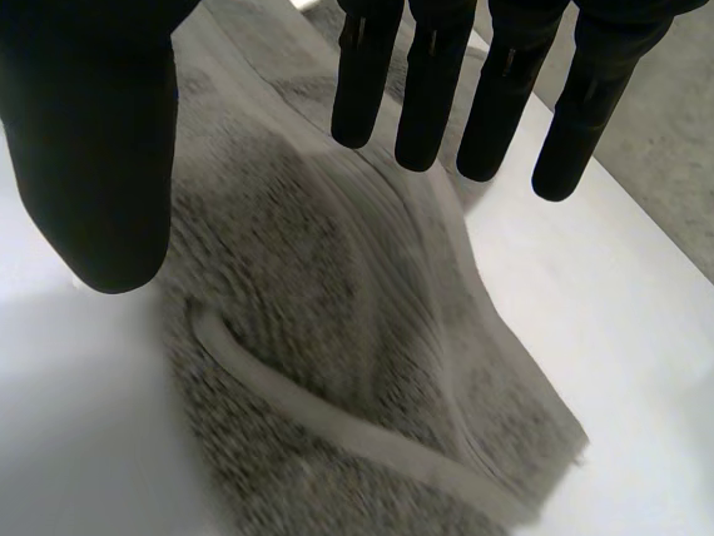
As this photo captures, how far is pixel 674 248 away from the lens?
1.751 feet

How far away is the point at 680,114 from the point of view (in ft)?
1.796

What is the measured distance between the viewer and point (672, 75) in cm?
55.1

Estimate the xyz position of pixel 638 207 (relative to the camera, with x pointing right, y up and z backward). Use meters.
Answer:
(0.321, 0.069, -0.559)

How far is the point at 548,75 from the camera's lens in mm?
642

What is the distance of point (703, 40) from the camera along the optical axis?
20.82 inches

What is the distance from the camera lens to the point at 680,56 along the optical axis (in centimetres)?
54.4

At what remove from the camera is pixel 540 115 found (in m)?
0.569

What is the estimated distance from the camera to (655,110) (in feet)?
1.850

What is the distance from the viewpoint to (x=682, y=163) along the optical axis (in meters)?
0.551
